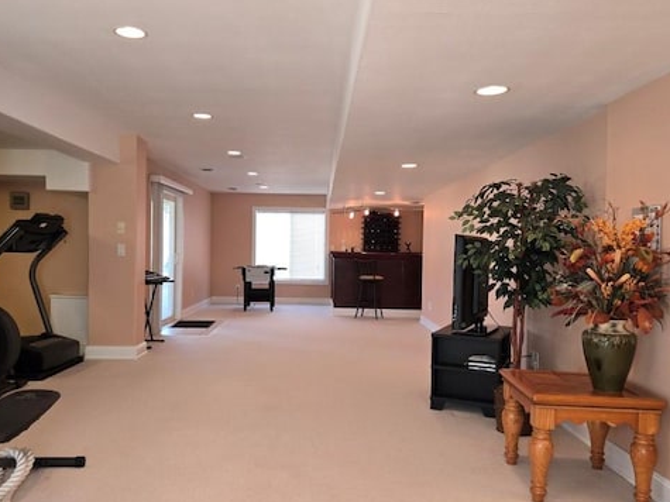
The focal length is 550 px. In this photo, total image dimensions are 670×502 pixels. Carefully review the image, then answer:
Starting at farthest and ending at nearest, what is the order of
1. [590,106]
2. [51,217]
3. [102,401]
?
[51,217], [102,401], [590,106]

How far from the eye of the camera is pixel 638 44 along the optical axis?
2370 mm

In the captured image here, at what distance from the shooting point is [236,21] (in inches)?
105

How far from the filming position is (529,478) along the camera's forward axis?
2.87 meters

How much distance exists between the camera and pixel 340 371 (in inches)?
206

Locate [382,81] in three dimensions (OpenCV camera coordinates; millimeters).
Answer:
(237, -853, 2799)

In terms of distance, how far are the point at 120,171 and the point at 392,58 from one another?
372 centimetres

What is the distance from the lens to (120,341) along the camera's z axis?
544 cm

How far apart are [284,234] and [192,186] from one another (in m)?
2.57

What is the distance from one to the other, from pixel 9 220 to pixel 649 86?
566 centimetres

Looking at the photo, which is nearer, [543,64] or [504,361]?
[543,64]

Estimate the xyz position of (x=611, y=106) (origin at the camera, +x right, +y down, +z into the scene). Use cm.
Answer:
(156, -82, 324)

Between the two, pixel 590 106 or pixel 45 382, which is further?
pixel 45 382

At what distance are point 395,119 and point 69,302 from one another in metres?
3.93

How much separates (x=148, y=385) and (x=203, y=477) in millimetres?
1986

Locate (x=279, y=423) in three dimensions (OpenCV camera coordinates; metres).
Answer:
(-0.37, 1.15, 3.62)

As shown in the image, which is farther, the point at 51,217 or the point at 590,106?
the point at 51,217

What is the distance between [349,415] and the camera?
12.6 ft

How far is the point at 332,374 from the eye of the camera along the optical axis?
5107 mm

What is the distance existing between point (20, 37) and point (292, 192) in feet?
26.2

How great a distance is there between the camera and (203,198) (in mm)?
10244

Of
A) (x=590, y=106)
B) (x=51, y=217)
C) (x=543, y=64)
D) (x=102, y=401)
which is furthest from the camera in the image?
(x=51, y=217)

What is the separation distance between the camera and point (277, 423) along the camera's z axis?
142 inches
